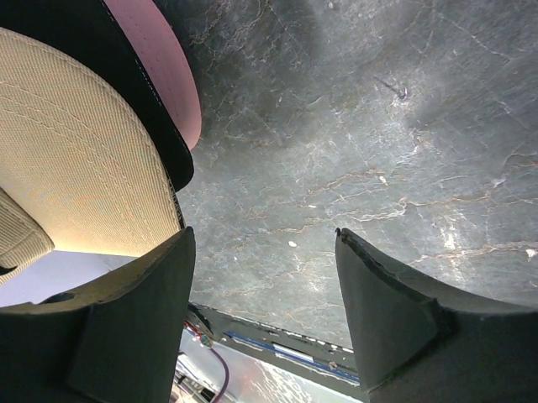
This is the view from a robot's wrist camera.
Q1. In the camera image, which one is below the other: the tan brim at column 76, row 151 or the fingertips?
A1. The fingertips appear below the tan brim at column 76, row 151 in the camera image.

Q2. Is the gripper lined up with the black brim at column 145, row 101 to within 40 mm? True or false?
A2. False.

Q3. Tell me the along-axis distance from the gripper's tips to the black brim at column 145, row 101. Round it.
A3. The approach depth from the fingertips to the black brim at column 145, row 101 is about 4 cm.

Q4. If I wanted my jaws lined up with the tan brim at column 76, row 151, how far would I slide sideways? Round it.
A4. To be in line with the tan brim at column 76, row 151, the fingertips should slide 7 cm left.

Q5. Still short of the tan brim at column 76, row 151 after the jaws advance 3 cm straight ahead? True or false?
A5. False.

